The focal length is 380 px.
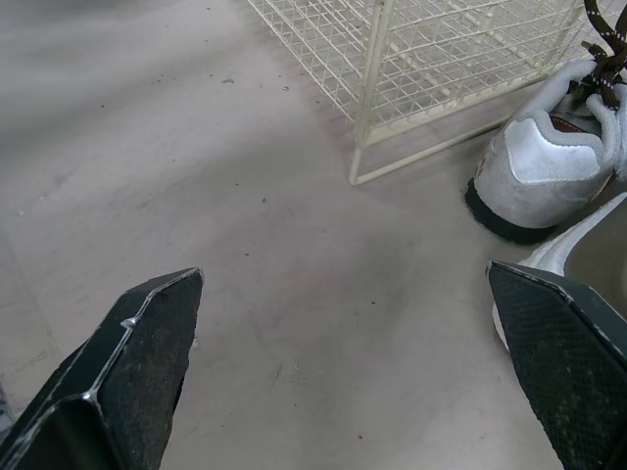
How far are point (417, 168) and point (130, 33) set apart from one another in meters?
0.223

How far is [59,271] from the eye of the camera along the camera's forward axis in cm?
17.4

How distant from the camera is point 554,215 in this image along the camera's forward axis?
188 mm

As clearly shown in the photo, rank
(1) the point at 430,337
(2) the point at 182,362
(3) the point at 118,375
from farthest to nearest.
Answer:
(1) the point at 430,337 → (2) the point at 182,362 → (3) the point at 118,375

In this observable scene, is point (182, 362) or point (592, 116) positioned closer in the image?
point (182, 362)

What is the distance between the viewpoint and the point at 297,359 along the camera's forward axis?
0.158 m

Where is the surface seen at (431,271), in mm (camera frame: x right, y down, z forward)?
(56, 17, 180)

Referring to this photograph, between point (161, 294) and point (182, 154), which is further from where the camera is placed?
point (182, 154)

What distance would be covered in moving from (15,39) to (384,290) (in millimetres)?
295

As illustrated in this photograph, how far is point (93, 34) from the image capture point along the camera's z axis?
266 mm

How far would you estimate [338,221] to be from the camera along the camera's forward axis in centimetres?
19.4

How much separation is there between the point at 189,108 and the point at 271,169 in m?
0.071

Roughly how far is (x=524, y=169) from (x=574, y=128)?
1.22 inches

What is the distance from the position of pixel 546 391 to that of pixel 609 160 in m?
0.142

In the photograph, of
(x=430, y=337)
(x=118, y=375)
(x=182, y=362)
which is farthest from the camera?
(x=430, y=337)

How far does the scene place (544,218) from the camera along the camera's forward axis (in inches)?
7.44

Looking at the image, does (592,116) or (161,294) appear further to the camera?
(592,116)

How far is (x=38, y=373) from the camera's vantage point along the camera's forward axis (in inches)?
5.94

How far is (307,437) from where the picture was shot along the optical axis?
0.469ft

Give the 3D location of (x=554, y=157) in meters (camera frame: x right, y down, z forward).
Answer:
(0.106, -0.035, 0.165)

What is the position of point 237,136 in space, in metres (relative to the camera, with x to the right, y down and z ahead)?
(-0.044, -0.058, 0.222)

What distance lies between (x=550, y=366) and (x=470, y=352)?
9.1 centimetres

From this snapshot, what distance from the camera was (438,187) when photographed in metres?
0.207
